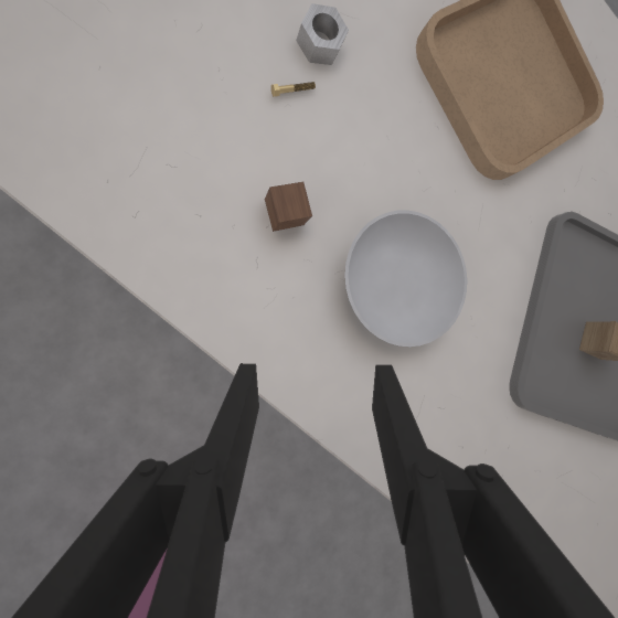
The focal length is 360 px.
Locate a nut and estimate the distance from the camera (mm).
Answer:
(326,25), 329 mm

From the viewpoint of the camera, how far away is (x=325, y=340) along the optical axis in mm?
325

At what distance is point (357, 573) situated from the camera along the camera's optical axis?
3.482 ft

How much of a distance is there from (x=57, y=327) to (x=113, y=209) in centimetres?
77.0

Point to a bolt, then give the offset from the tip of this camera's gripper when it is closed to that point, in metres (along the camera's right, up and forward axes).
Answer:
(291, 88), offset (-0.018, 0.230, 0.171)

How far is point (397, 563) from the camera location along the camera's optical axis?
3.600 feet

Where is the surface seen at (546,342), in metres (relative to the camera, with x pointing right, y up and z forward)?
(0.259, -0.037, 0.389)

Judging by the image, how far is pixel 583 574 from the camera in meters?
0.39

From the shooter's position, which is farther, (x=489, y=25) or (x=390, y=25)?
(x=489, y=25)

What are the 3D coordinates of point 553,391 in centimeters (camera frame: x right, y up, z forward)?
(26.6, -8.9, 38.9)

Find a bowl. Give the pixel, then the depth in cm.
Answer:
[406,278], 34.6 cm

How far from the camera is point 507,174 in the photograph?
372 mm

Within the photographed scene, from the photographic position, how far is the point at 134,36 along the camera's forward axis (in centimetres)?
29.3

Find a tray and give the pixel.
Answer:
[558, 327]

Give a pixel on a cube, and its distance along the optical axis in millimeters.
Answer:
[288,205], 291 millimeters

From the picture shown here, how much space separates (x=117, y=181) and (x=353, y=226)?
0.20m

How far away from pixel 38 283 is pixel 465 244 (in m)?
0.97

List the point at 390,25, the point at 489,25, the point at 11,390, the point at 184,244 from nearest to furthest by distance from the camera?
1. the point at 184,244
2. the point at 390,25
3. the point at 489,25
4. the point at 11,390

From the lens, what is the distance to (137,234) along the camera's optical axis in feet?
0.94

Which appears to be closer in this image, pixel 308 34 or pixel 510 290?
pixel 308 34

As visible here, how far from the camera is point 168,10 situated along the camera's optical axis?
0.988ft

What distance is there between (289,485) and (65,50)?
3.381 feet
